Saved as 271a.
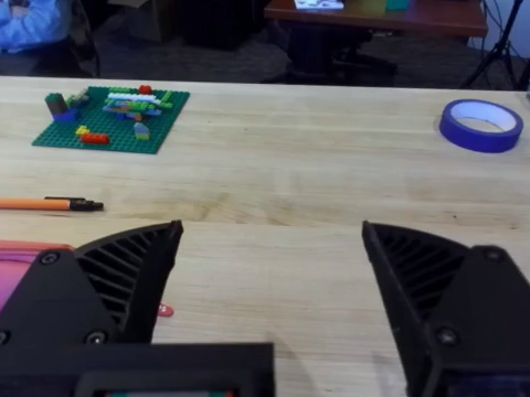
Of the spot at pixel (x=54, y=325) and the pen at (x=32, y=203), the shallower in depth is the spot at pixel (x=54, y=325).
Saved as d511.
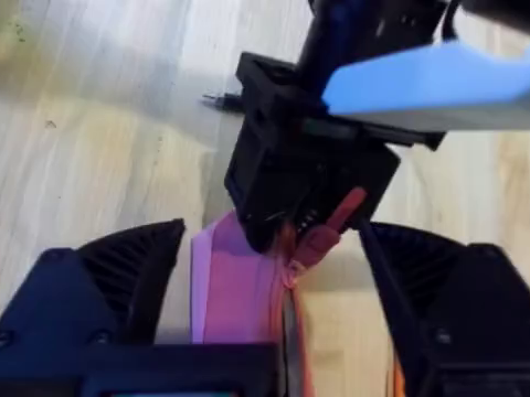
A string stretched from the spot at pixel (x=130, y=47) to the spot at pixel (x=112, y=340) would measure 30.0 centimeters.
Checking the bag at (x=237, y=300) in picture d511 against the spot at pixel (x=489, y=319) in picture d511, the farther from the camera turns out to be the bag at (x=237, y=300) in picture d511.
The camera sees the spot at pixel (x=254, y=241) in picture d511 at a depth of 25.1 centimeters.
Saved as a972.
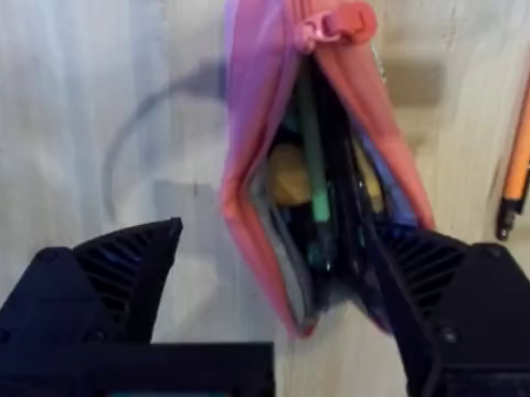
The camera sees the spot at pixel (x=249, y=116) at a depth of 19.7 centimeters.
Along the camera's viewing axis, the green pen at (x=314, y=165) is 24.0 centimeters out.
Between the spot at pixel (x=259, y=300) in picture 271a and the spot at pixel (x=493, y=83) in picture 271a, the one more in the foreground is the spot at pixel (x=259, y=300) in picture 271a.
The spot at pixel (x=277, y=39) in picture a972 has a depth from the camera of 17.7 centimeters.
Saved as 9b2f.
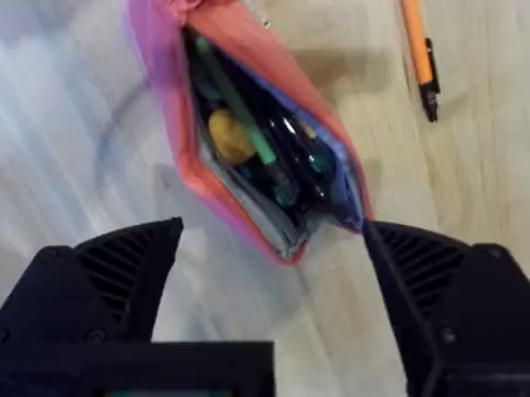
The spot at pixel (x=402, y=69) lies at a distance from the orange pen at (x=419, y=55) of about 1.6 centimeters.
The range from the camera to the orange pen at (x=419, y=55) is 30.4 centimeters.
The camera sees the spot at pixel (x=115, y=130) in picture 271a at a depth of 52.8 centimeters.
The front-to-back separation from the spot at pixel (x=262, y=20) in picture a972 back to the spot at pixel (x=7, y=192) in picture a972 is 10.7 centimeters.
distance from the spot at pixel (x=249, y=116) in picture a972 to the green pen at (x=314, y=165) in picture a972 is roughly 6.1 centimeters
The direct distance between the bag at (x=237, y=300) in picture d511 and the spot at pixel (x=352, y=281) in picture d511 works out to 14.1 centimeters.
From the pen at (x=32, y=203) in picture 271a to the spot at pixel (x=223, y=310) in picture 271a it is 23.9 centimeters.
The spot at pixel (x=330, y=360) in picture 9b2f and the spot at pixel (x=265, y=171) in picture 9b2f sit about 22.7 centimeters from each other.
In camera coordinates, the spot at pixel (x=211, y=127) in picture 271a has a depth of 54.2 centimeters.
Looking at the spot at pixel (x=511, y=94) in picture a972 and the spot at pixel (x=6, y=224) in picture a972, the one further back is the spot at pixel (x=6, y=224) in picture a972.
